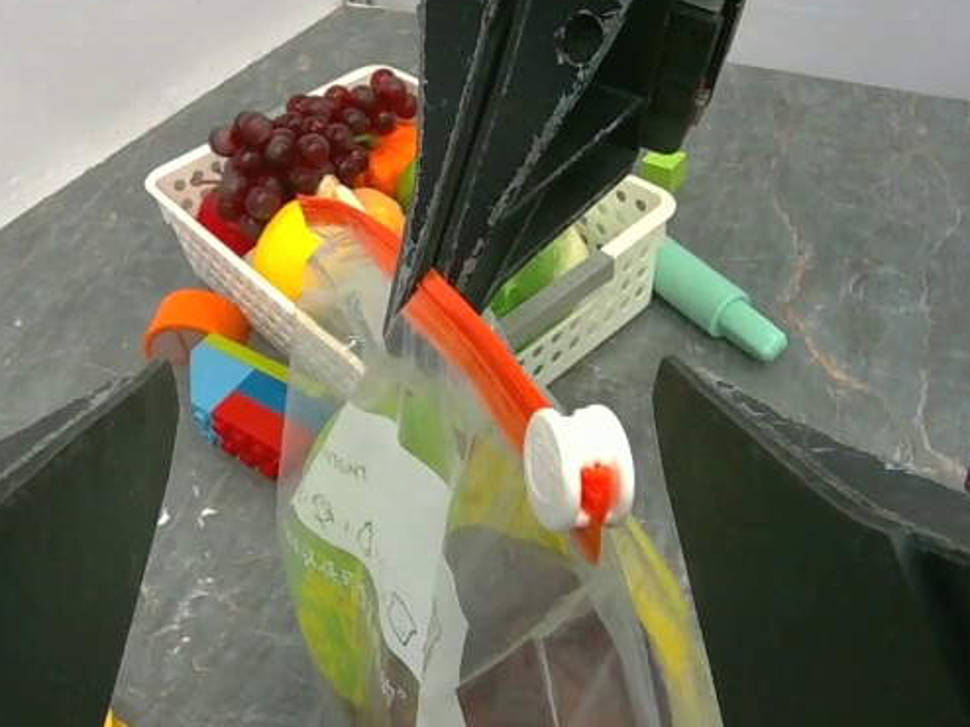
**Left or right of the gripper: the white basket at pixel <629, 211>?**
right

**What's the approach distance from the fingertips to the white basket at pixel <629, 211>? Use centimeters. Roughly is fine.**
27 cm

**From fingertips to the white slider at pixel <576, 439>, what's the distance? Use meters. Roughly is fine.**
0.05 m

